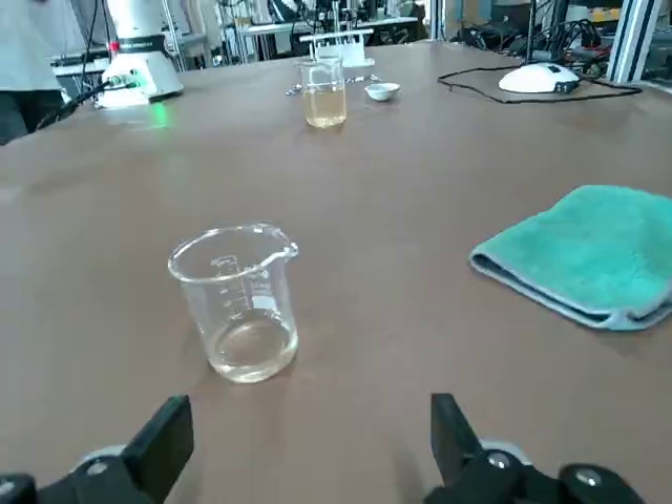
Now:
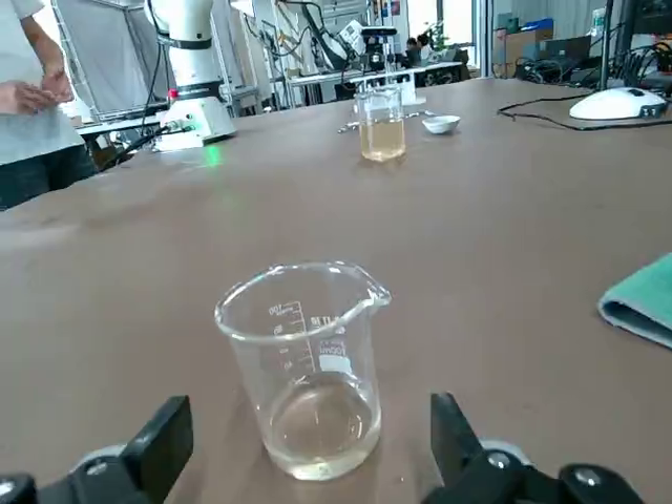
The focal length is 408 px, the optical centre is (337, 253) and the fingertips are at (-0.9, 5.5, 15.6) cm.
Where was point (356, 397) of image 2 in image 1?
[280, 326]
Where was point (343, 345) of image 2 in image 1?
[269, 288]
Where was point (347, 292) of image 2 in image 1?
[267, 247]
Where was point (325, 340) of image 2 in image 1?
[254, 283]
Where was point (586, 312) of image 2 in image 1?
[461, 262]
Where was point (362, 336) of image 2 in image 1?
[281, 280]
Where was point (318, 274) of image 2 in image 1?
[246, 234]
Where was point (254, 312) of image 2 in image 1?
[199, 263]
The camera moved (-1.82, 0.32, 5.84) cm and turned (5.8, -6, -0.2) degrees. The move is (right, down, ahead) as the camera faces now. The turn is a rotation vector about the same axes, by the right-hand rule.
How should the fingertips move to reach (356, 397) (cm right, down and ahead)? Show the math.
In image 1: (280, 326)
Lens distortion: small
With the camera's turn undone = (280, 326) rotated by (-5.8, 6, 0.2) degrees = (322, 369)
Shift in x = 322 - 356 = -34 px
Pixels from centre = 322 - 337 = -15 px
Depth = (focal length * move right - pixels from centre * move ahead) / shift = (408 * (-1.82) - (-15) * 5.84) / (-34) = (-742.56 - (-87.6)) / (-34) = -654.96 / (-34) = 19.3 cm
Right of the camera = (x - centre x) * depth / focal length = (356 - 337) * 19.3 / 408 = 0.9 cm
Down from the camera = (y - centre y) * depth / focal length = (397 - 253) * 19.3 / 408 = 6.8 cm
Offset = (right, down, depth) - fingertips = (0.9, 6.8, 19.3) - (-0.9, 5.5, 15.6) = (1.8, 1.3, 3.7) cm
Between the fingers? no
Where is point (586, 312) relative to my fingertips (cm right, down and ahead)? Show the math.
In image 1: (461, 262)
Lens distortion: small
With the camera's turn undone = (461, 262) rotated by (-5.8, 6, 0.2) degrees = (510, 305)
Shift in x = 510 - 586 = -76 px
Pixels from centre = 510 - 337 = 173 px
Depth = (focal length * move right - pixels from centre * move ahead) / shift = (408 * (-1.82) - 173 * 5.84) / (-76) = (-742.56 - 1010.32) / (-76) = -1752.88 / (-76) = 23.1 cm
Right of the camera: about 14.3 cm
Down from the camera: about 3.3 cm
Offset = (right, down, depth) - fingertips = (14.3, 3.3, 23.1) - (-0.9, 5.5, 15.6) = (15.2, -2.2, 7.5) cm
Between the fingers? no
